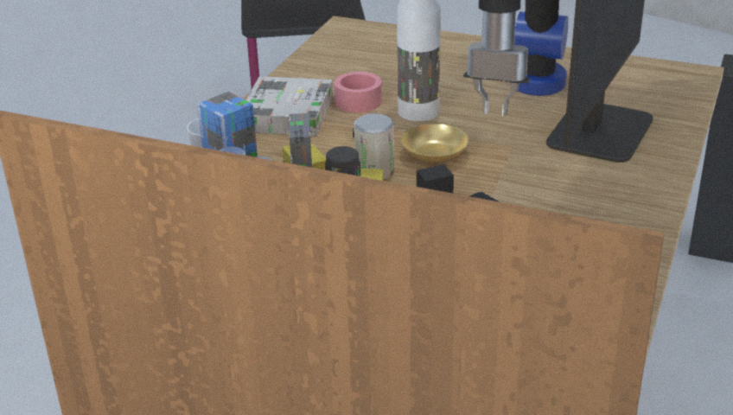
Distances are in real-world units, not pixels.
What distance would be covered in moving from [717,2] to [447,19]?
1203 millimetres

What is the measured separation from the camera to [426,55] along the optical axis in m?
2.119

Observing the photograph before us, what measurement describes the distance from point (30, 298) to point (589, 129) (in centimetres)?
182.8

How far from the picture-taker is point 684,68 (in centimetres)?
238.0

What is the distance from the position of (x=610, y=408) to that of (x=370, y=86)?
1.073 m

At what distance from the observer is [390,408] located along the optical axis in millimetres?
1570

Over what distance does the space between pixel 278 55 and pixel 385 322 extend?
3.250m

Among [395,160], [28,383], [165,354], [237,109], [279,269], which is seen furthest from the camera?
[28,383]

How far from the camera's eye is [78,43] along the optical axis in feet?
15.644

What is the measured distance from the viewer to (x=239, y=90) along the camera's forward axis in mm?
4318

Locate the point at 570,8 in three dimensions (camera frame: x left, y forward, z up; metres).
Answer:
(-0.968, 4.989, 0.943)

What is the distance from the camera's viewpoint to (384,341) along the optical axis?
1.506 meters

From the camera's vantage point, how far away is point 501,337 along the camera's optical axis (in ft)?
4.659

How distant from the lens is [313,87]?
2244 mm

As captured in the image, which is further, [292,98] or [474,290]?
[292,98]

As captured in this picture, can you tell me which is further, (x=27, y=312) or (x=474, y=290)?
(x=27, y=312)

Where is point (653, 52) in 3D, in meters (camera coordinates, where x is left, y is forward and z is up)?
(-1.238, 4.540, 0.668)

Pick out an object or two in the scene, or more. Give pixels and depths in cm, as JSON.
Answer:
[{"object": "bowl", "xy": [434, 142], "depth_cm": 210.4}, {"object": "box", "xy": [287, 100], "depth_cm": 219.4}]
